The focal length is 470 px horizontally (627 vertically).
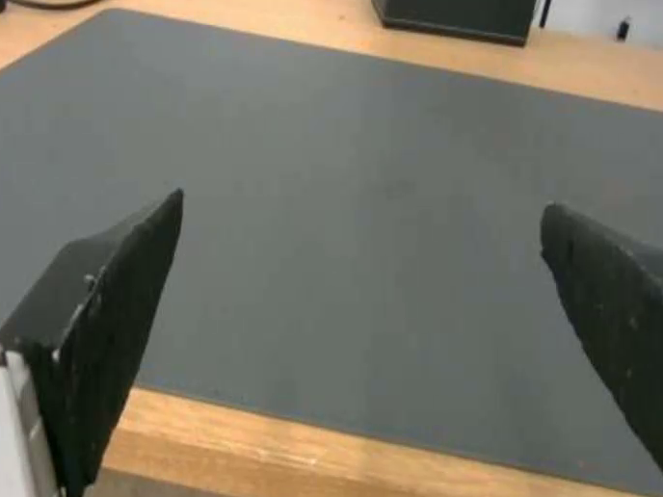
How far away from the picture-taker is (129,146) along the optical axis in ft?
1.046

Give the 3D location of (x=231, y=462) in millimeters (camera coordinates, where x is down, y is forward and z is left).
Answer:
(62, 181, 38)

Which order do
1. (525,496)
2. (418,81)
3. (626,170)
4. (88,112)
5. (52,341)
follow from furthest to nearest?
(418,81) > (626,170) > (88,112) > (525,496) > (52,341)

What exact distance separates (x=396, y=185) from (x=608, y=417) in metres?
0.168

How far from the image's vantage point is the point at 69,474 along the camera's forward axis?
3.20 inches

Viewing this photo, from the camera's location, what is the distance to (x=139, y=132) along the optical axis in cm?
33.4

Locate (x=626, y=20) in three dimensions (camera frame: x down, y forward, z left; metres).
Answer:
(-1.059, 2.852, -1.830)

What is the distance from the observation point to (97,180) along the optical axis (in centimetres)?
28.5

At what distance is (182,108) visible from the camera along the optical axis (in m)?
0.372

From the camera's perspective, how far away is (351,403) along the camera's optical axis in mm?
201

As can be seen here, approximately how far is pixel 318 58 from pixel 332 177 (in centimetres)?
21.1

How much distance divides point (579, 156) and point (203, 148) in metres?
0.317

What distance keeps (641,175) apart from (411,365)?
29.8 cm

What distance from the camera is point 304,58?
49.7 centimetres

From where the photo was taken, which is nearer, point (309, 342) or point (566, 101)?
point (309, 342)

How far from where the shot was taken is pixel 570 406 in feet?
0.707

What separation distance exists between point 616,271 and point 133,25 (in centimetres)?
52.0

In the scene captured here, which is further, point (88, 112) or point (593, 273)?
point (88, 112)

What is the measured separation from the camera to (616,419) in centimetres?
21.4

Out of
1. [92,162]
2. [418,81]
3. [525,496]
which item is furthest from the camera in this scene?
[418,81]

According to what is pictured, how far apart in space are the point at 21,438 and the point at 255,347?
149 mm

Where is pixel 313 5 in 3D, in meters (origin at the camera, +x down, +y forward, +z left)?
(-0.267, 0.672, 0.026)

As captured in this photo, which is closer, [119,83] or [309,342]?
[309,342]
